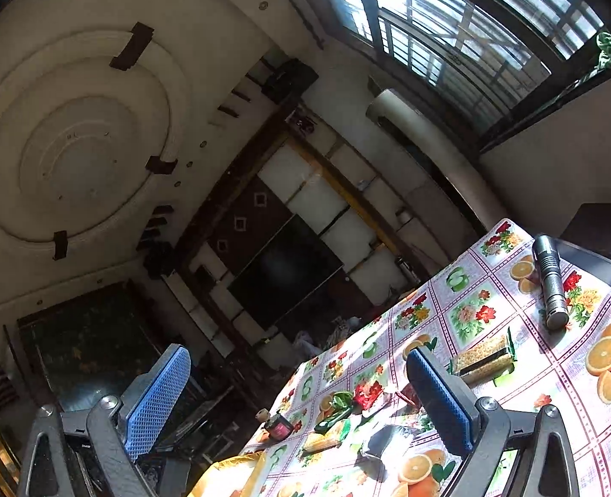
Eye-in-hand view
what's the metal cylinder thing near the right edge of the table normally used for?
Looks like a flashlight, for lighting up dark places.
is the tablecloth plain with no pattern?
No, it's printed with fruit and flowers.
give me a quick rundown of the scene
A tilted view of a room with a table covered in a fruit-and-flower print cloth, holding a dark metal cylinder and several small packets and other items. Two gripper fingers with blue pads are in the foreground. Behind them are a wall unit with a big dark panel, a barred window and a ceiling with circular molding.
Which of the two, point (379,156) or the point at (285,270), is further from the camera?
the point at (285,270)
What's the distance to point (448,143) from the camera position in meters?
1.8m
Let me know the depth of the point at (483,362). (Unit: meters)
0.3m
